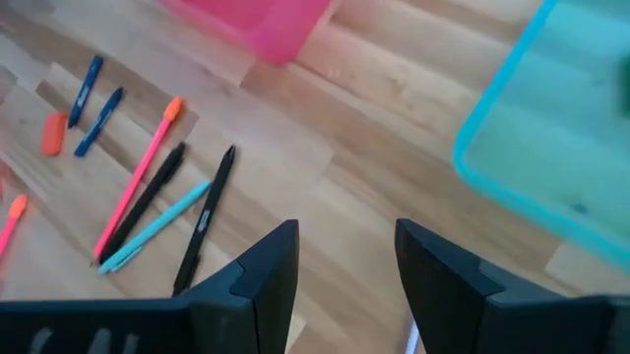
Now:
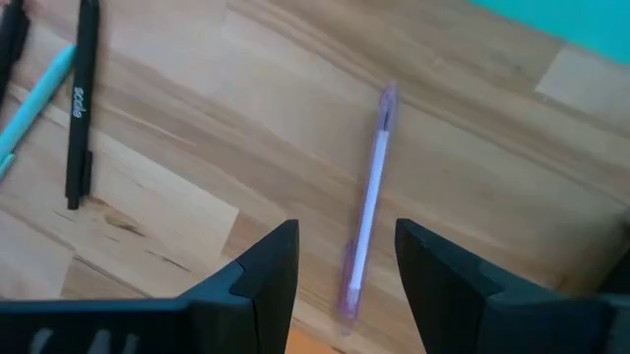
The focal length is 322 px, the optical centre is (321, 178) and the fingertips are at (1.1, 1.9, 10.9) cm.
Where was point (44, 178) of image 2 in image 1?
[158, 269]
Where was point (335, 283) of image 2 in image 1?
out of view
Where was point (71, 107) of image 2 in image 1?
[197, 222]
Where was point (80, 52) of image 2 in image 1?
[213, 186]
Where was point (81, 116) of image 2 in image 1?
[202, 229]
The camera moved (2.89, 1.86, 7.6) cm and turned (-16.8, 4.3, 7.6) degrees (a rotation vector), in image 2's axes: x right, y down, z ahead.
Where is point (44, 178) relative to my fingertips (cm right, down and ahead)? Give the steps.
In image 1: (158, 269)
Lens distortion: small
With the camera's turn undone = (158, 269) rotated by (16.8, -4.3, -7.6) degrees = (143, 196)
Parallax in x = 143 - 44 = 99 px
Pixels from centre = 143 - 321 = -178 px
Depth = (focal length * move right - pixels from centre * move ahead) / parallax = (322 * 2.89 - (-178) * 7.6) / 99 = (930.58 - (-1352.8)) / 99 = 2283.38 / 99 = 23.1 cm
Right of the camera ~ -20.2 cm
Down from the camera ~ 0.0 cm
Offset = (right, down, depth) - fingertips = (-20.2, 0.0, 23.1) - (1.1, 1.9, 10.9) = (-21.3, -1.9, 12.2) cm
If I closed now, would that point be between the fingertips? no
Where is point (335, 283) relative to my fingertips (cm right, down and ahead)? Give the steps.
In image 1: out of view, so can't triangulate
Depth by eye ~ 19.4 cm
Right of the camera = (x - centre x) * depth / focal length = (335 - 321) * 19.4 / 322 = 0.8 cm
Down from the camera = (y - centre y) * depth / focal length = (283 - 178) * 19.4 / 322 = 6.3 cm
Offset = (right, down, depth) - fingertips = (0.8, 6.3, 19.4) - (1.1, 1.9, 10.9) = (-0.3, 4.4, 8.5) cm
If I closed now, would that point be between the fingertips? no
